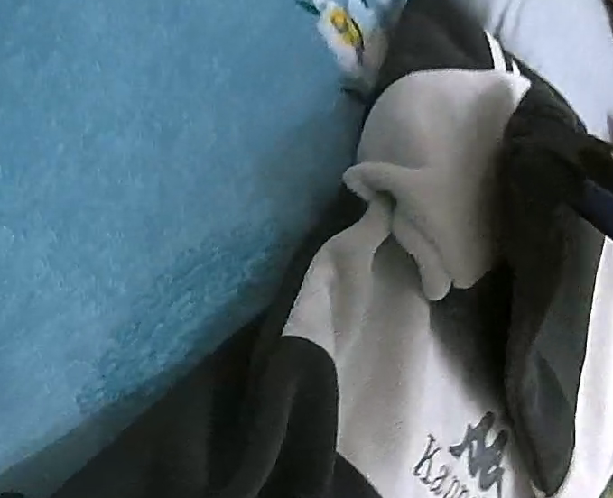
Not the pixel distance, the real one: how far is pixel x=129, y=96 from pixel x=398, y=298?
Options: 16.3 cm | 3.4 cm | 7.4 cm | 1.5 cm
16.3 cm
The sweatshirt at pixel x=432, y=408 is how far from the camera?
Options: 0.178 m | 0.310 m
0.310 m
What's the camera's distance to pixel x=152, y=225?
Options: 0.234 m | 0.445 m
0.234 m
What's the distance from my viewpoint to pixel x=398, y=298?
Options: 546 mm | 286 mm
286 mm
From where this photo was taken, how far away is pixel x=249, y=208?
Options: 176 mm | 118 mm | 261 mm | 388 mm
261 mm
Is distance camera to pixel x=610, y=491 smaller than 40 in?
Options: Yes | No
Yes
